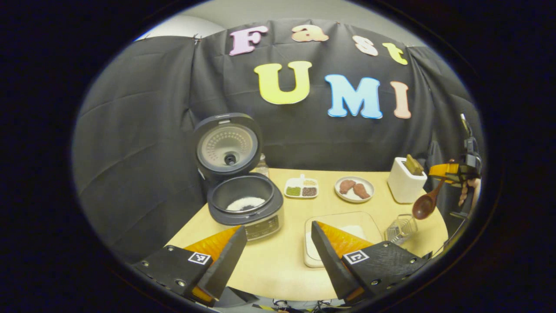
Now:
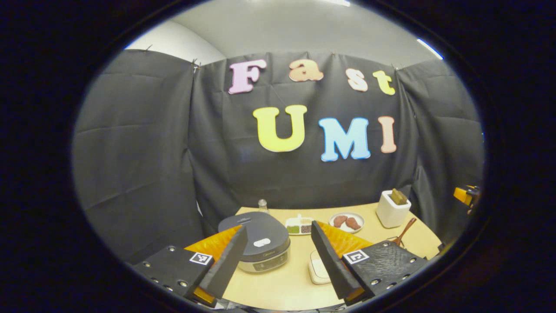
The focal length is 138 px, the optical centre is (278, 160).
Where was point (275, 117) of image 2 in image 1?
[277, 71]
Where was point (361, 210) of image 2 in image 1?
[371, 177]
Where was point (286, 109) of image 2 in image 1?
[289, 64]
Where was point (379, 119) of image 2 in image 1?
[392, 83]
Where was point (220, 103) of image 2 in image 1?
[220, 64]
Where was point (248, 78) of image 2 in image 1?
[249, 41]
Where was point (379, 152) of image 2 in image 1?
[393, 115]
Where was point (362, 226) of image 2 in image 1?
[371, 196]
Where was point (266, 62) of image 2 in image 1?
[267, 28]
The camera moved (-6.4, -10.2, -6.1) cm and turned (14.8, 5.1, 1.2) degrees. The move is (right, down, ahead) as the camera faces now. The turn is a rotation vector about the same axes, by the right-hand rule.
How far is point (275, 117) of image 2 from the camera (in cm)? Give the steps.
Match in image 1: (277, 71)
Lens distortion: too large to triangulate
Estimated depth ~ 93.1 cm
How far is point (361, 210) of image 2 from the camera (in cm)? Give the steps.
Match in image 1: (371, 177)
Lens distortion: too large to triangulate
Estimated depth ~ 79.8 cm
